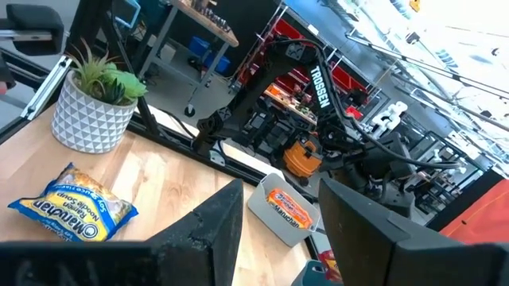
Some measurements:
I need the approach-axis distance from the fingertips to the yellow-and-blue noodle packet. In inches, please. about 8.5 inches
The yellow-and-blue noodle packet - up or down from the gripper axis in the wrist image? down
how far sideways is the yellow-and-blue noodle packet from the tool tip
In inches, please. 10.6 inches to the left
